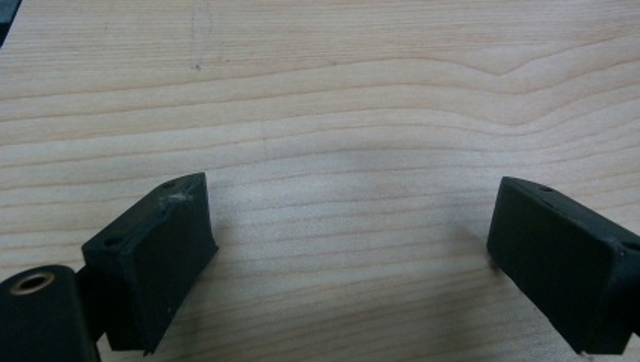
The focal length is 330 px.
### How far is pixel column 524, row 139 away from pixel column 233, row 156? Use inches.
Close to 4.2 inches.

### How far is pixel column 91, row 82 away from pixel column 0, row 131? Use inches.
Close to 1.4 inches.

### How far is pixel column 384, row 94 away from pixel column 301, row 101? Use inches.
Close to 1.3 inches.

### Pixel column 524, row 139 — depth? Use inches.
Pixel column 524, row 139 sits about 4.8 inches away.

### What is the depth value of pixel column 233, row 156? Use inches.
I'd say 4.7 inches.

